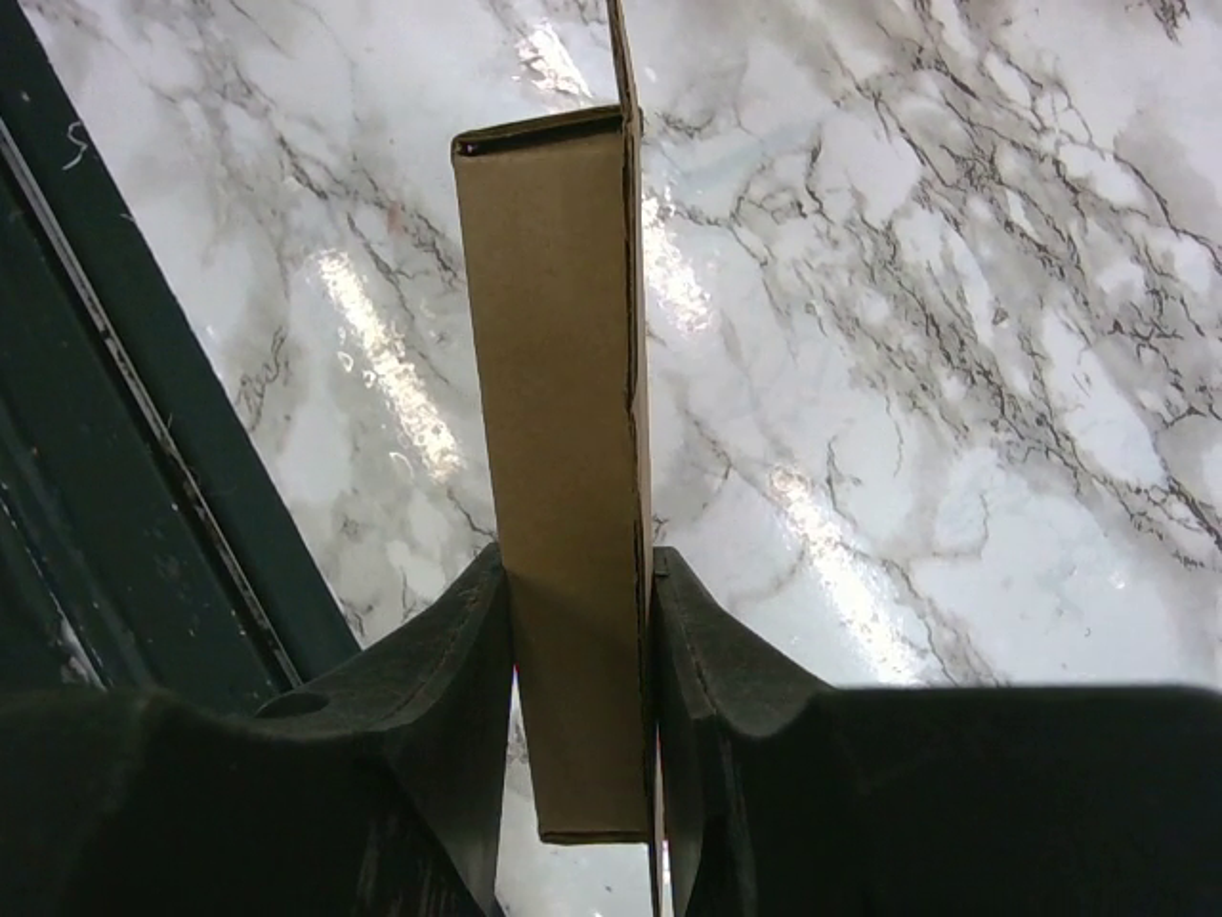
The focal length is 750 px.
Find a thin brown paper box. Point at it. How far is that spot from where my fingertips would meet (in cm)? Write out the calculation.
Where the fingertips would meet: pixel (585, 561), depth ≈ 14.9 cm
Thin brown paper box: pixel (548, 186), depth ≈ 10.4 cm
Forward = object depth − fingertip depth = 10.4 − 14.9 = -4.5 cm
Right of the fingertips ≈ -0.3 cm
Down from the fingertips ≈ -5.8 cm
Straight-line distance = √(forward² + right² + down²) = √((-4.5)² + (-0.3)² + (-5.8)²) = 7.3 cm
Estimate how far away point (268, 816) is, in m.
0.046
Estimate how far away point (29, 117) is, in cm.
29.3
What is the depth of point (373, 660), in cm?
8.9
